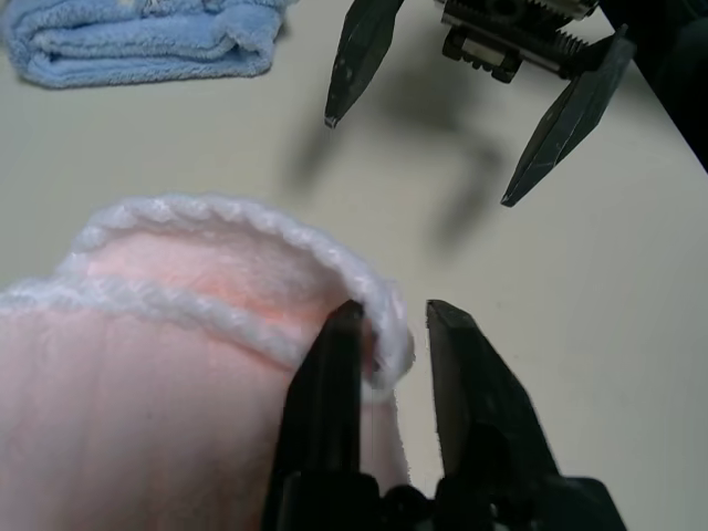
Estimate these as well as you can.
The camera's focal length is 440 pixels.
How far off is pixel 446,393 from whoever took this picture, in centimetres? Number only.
9.5
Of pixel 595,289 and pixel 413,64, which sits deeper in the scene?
pixel 413,64
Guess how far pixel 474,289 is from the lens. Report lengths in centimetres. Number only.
19.7
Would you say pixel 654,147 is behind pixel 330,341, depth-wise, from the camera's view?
yes
